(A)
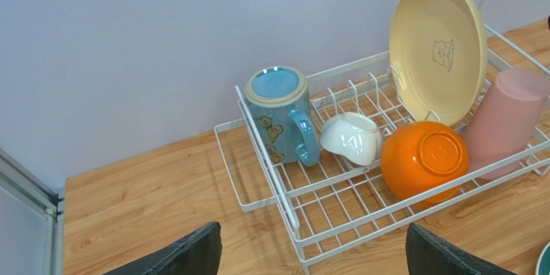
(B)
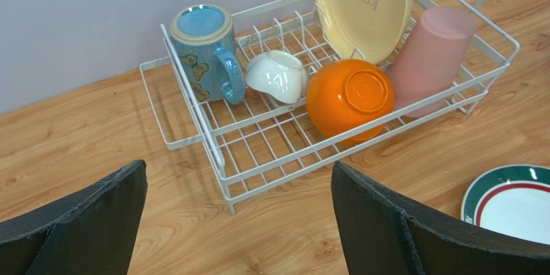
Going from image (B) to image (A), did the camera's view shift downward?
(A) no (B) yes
A
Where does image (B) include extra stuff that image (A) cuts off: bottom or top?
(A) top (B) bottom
B
